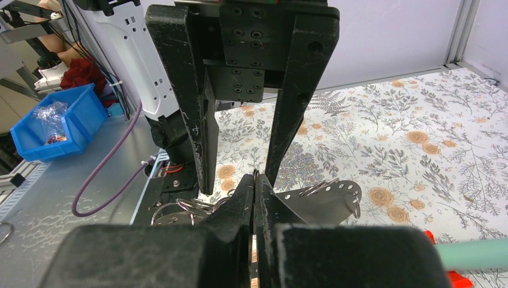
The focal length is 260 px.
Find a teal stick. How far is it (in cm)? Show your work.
Pixel: (471, 255)
Edges: (471, 241), (472, 269)
Size in pixels = sqrt((472 - 471)**2 + (269 - 241)**2) = 28 px
Actual size ~ 3.2 cm
Distance from the camera = focal length * actual size / size in pixels = 260 * 3.2 / 28 = 29.7 cm
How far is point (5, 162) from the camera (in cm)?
187.2
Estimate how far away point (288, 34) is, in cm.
13.9
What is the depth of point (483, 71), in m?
0.679
